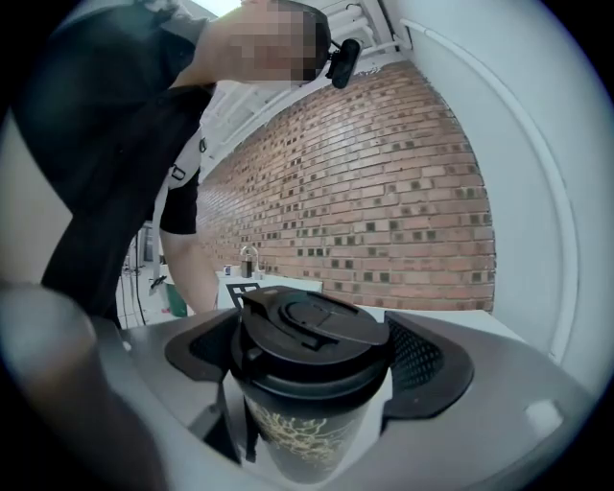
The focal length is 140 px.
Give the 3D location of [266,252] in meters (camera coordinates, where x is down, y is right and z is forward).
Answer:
(0.089, -0.338, 1.064)

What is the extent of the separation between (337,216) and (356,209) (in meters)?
0.110

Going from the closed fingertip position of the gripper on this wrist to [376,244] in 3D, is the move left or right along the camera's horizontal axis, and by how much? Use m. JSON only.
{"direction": "right", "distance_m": 0.314}

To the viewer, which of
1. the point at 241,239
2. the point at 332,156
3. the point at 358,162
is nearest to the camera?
the point at 358,162

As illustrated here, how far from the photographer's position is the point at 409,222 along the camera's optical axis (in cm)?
56.8

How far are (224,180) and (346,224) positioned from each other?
181.8 centimetres

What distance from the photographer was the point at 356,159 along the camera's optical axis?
73.0 centimetres

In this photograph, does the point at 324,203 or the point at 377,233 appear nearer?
the point at 377,233

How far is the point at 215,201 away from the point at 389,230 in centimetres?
216.6

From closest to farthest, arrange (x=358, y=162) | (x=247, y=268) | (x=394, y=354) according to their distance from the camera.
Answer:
1. (x=394, y=354)
2. (x=358, y=162)
3. (x=247, y=268)

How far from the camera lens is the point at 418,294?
1.694 ft

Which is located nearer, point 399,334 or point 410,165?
point 399,334

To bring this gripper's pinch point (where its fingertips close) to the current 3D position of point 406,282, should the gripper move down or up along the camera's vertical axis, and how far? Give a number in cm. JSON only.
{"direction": "down", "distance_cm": 12.9}

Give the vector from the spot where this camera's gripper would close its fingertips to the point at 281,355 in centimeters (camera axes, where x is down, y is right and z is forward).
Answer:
(0.7, -0.8, -4.3)

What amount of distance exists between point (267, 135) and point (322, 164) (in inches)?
35.40

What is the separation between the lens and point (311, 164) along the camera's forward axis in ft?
2.961

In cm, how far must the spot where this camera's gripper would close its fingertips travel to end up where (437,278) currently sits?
66.3

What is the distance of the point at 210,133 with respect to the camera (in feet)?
5.066

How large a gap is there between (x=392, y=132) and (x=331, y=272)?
84.5 centimetres

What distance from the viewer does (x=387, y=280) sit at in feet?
1.967

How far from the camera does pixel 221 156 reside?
1.955 m

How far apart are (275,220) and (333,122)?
816 mm

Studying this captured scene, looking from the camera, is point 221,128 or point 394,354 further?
point 221,128

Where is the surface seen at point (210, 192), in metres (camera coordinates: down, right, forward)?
(-0.798, -1.644, 2.030)

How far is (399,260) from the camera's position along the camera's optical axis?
1.902 ft

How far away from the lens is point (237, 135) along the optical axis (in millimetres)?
1547

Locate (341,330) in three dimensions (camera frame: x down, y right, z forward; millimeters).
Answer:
(60, 20, 87)
